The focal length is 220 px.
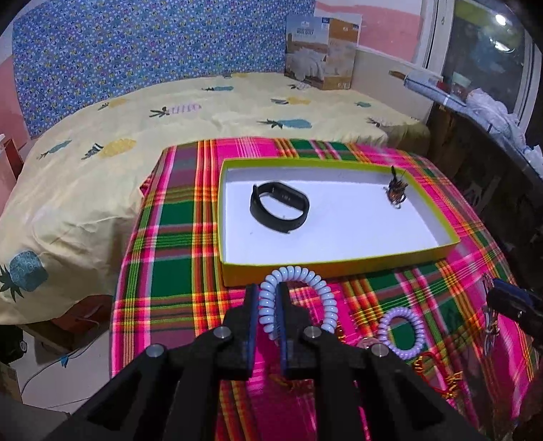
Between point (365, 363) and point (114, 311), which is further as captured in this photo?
point (114, 311)

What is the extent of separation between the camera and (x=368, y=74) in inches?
44.56

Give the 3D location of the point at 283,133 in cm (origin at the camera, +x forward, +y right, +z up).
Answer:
(56.8, 3.3, 23.9)

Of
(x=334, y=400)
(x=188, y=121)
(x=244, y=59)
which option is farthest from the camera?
(x=244, y=59)

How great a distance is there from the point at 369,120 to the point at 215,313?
0.956m

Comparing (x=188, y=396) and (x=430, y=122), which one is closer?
(x=188, y=396)

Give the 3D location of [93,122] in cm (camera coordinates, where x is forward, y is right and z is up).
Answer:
(61.6, -72.5, 42.0)

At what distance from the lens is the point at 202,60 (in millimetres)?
1000

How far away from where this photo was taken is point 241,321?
8.6 centimetres

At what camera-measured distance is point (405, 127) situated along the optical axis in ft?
2.778

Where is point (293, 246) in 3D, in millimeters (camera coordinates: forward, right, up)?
(209, 21, -24)

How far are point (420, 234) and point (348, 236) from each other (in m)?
0.116

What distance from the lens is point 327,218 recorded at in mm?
242

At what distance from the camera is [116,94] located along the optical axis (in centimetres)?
82.4

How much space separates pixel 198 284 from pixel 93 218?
11.67 inches

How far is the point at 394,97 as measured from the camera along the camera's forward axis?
1.072m

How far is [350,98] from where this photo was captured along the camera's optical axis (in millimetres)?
1132

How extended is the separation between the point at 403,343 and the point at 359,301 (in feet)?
0.197

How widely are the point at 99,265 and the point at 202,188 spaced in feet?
0.920

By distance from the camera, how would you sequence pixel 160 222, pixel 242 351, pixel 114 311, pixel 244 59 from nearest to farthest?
pixel 242 351, pixel 114 311, pixel 160 222, pixel 244 59

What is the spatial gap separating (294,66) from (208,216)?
149.7 centimetres

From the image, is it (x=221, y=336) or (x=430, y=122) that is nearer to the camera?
(x=221, y=336)

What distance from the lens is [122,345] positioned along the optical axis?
12.0 centimetres
